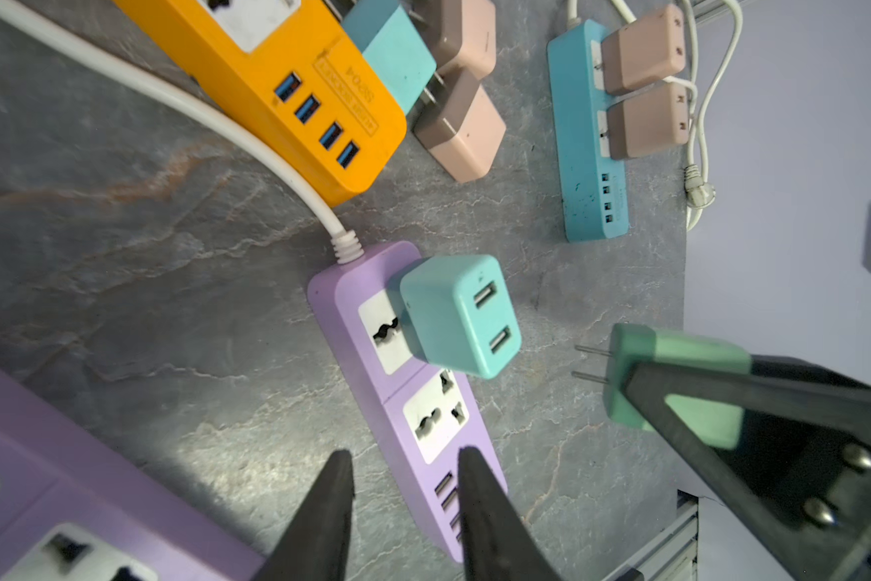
Does moving the purple power strip at (344, 286) leftward, as the camera sees it, eat into the gap between it and the green plug at (640, 344)?
no
To slide the green plug at (640, 344) toward the teal plug at (378, 26), which way should I push it, right or left, from the camera's view?
left
